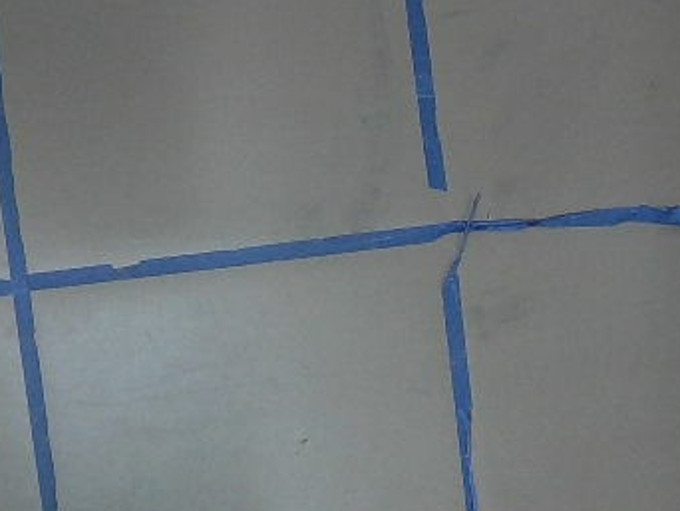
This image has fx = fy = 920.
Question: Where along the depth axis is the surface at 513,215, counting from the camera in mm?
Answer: around 511mm

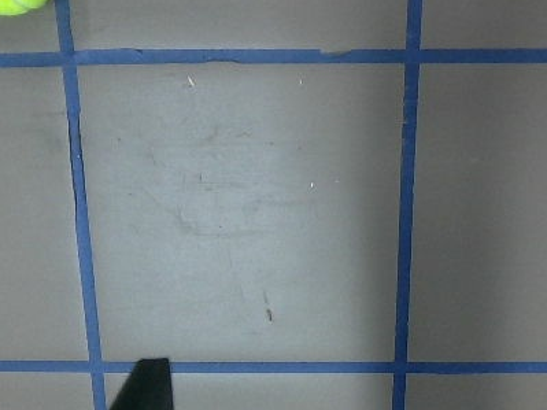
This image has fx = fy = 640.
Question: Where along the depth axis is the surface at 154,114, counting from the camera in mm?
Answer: around 469mm

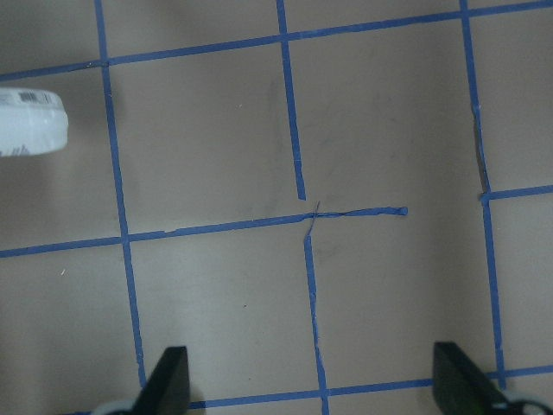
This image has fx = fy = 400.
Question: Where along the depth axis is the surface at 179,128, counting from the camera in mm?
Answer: around 535mm

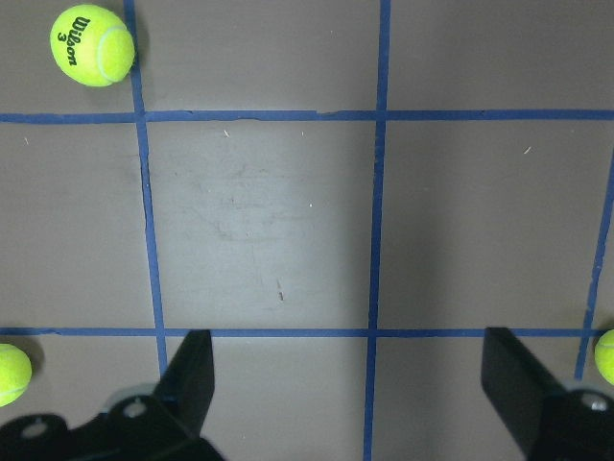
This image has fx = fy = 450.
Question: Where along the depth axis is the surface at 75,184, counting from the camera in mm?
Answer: around 471mm

